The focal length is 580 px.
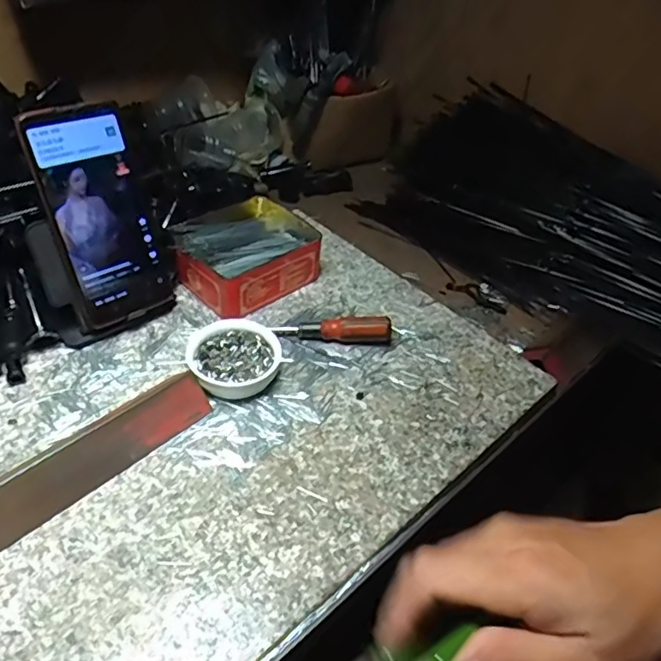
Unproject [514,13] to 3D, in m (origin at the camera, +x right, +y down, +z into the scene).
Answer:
(0.240, -0.415, 0.753)

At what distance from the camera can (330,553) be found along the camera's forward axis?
1.212 ft

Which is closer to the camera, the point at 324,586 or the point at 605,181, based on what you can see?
the point at 324,586

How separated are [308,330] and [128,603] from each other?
257 mm

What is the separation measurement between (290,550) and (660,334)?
41.1 cm

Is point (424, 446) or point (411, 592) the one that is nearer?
point (411, 592)

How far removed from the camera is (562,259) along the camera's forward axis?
63.4 cm

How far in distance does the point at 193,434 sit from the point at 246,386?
0.172 ft

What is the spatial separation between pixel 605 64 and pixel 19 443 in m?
0.689

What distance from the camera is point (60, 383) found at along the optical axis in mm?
452

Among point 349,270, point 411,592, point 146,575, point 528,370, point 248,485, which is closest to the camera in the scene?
point 411,592

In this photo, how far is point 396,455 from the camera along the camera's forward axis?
433mm

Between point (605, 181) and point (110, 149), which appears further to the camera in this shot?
point (605, 181)

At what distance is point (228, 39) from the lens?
76.3 cm

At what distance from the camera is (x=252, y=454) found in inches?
16.53

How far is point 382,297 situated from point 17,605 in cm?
38.8

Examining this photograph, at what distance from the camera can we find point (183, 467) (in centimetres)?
40.5

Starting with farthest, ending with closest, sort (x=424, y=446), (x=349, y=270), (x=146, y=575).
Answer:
(x=349, y=270) > (x=424, y=446) > (x=146, y=575)

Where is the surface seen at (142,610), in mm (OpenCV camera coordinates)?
(-108, 162, 332)

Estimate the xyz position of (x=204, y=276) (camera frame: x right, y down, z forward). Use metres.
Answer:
(-0.112, -0.048, 0.513)

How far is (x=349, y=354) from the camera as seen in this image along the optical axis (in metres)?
0.508

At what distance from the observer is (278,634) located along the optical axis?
1.084 ft

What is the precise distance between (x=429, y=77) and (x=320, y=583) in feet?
2.442
